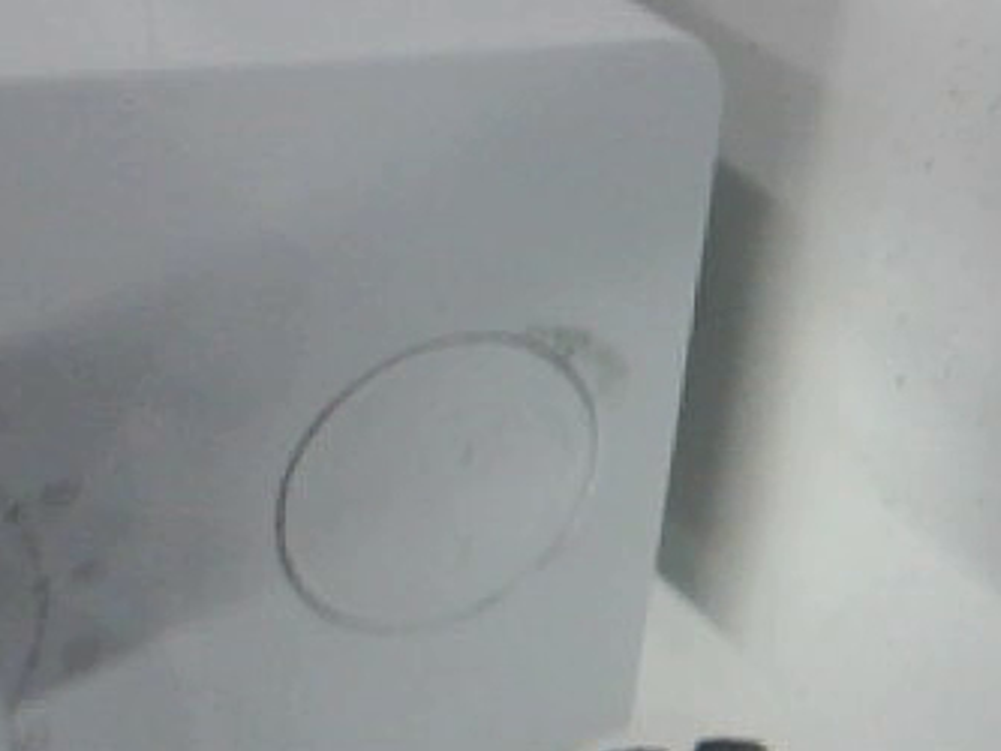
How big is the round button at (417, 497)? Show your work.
Actual span ~ 3.4 cm
Edges: (295, 587), (579, 379)
Apparent span = sqrt((579 - 295)**2 + (587 - 379)**2) = 352 px
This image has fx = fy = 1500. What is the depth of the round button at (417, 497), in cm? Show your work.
Distance = focal length * actual span / apparent span = 1500 * 3.4 / 352 = 14.5 cm
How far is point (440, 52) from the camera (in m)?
0.13
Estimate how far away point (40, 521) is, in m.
0.13
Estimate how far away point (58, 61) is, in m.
0.12
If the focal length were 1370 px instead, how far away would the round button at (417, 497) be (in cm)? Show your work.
Distance = focal length * actual span / apparent span = 1370 * 3.4 / 352 = 13.2 cm
